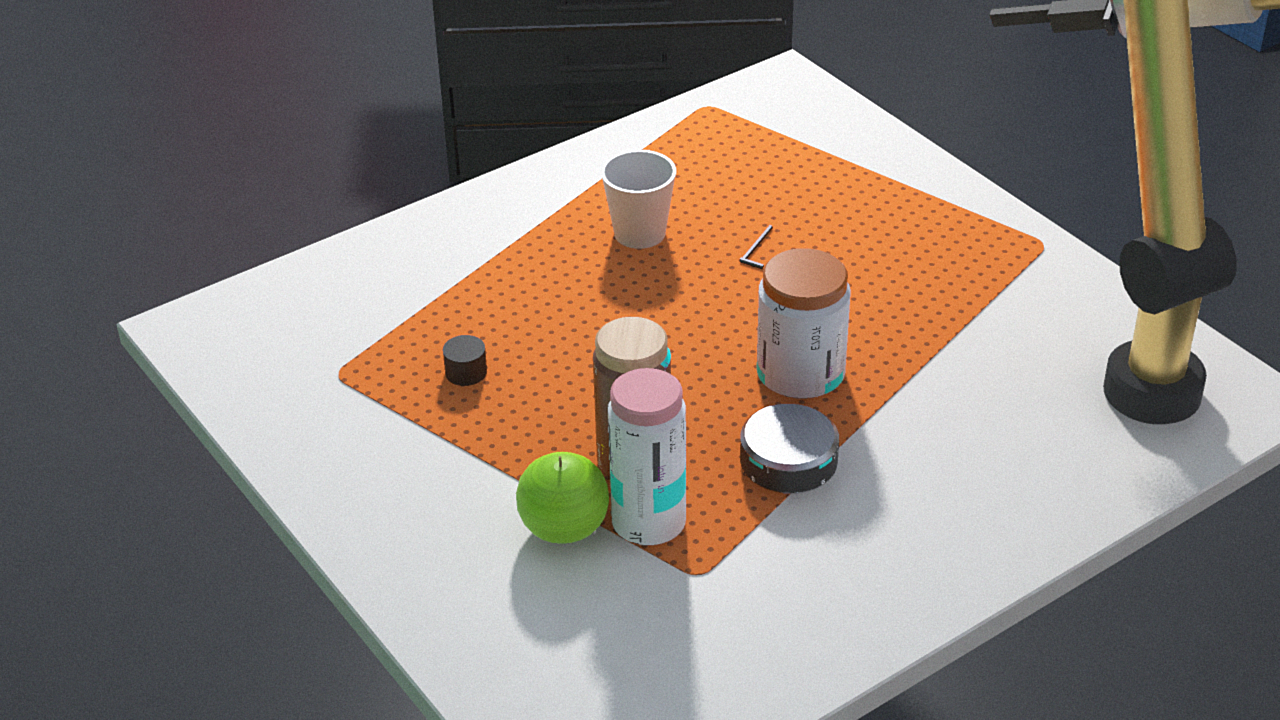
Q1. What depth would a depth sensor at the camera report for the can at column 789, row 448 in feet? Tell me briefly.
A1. 5.6 feet.

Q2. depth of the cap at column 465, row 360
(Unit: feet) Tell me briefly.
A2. The depth is 5.9 feet.

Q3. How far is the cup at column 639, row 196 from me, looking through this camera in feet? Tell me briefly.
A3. I'd say 6.3 feet.

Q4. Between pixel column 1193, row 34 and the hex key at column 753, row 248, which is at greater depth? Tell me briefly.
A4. Probably pixel column 1193, row 34.

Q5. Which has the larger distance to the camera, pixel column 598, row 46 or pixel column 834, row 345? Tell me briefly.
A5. It's pixel column 598, row 46.

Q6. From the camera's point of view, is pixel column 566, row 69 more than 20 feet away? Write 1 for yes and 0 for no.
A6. 0

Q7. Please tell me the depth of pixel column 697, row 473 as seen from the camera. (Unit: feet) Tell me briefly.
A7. It's 5.6 feet away.

